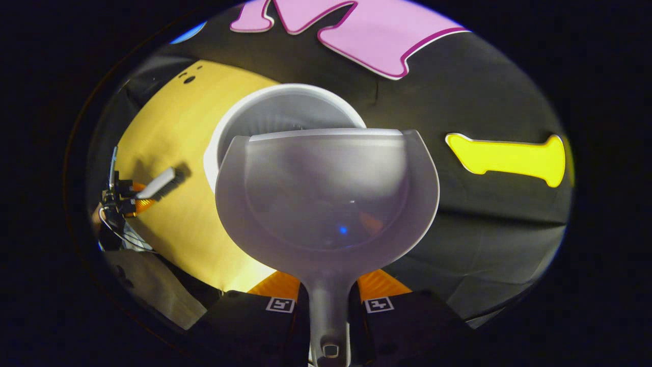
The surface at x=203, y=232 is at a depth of 38.0 cm.
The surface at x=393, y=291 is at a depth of 7.6 cm.
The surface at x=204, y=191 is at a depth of 38.2 cm.
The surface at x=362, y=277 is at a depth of 9.8 cm.
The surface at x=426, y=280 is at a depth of 53.7 cm.
